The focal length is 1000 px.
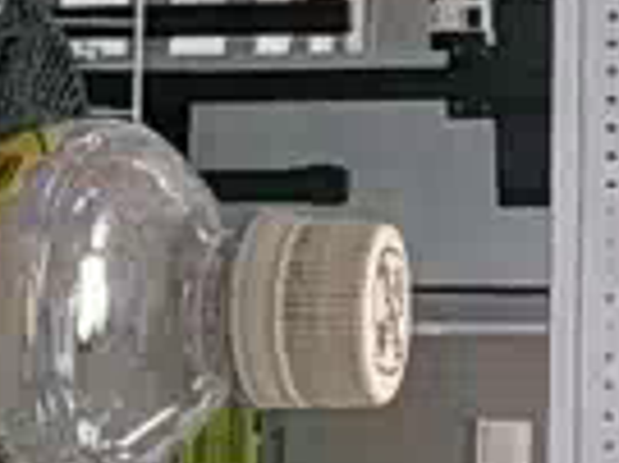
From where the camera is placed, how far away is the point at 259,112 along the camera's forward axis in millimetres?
2416

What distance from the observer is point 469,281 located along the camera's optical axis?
7.299ft

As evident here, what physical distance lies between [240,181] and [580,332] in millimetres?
1344

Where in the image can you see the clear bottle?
[139, 300]

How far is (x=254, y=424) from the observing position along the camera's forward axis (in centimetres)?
193.4

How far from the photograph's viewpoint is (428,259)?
225.5 cm

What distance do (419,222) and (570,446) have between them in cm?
175.0

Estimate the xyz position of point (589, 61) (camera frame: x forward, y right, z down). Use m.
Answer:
(0.551, 0.158, -0.095)

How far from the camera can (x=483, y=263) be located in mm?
2222

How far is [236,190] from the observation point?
6.068 feet

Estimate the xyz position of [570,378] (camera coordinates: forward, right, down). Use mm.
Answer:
(534, 145, 81)

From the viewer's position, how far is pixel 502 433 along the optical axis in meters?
2.125

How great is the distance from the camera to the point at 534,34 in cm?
152.0
